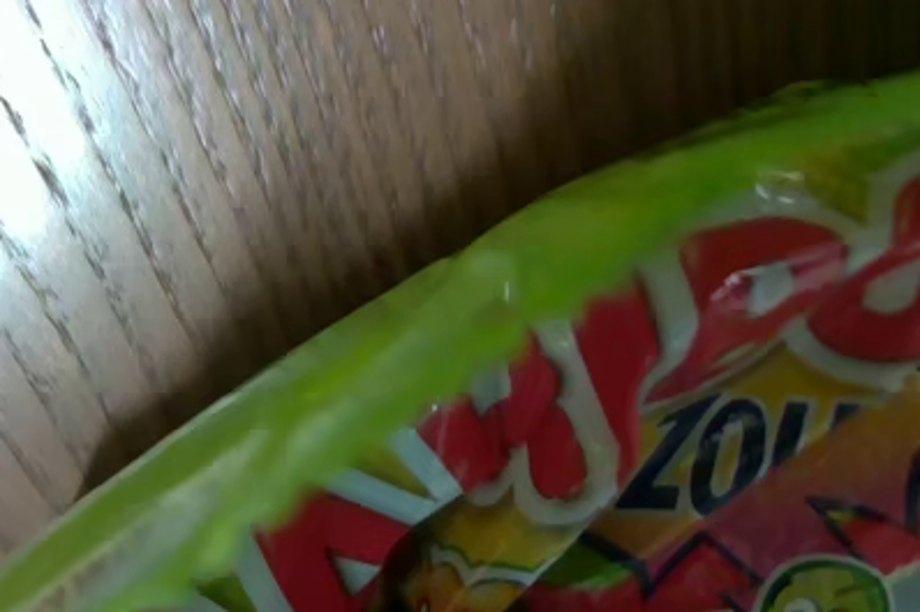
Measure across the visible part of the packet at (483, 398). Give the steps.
Real span ≈ 3.3 cm
Opposite edges: (425, 271), (556, 557)
Apparent span = √((556 - 425)² + (557 - 271)²) = 315 px
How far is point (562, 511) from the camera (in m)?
0.077
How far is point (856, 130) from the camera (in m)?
0.069
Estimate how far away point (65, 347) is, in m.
0.078
